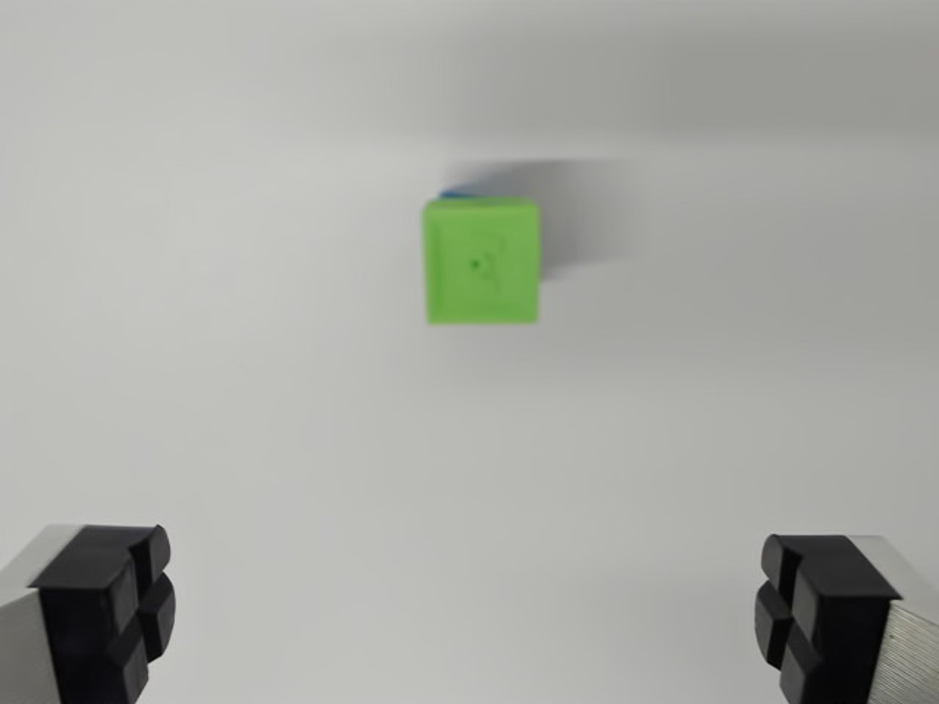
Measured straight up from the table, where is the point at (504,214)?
4.0 in
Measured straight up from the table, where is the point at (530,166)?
0.0 in
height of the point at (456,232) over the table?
4.0 in
